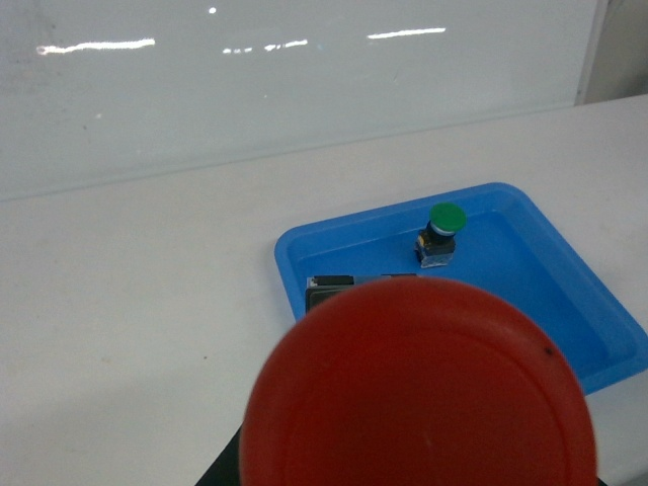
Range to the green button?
Maybe 0.417 m.
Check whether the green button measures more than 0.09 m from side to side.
no
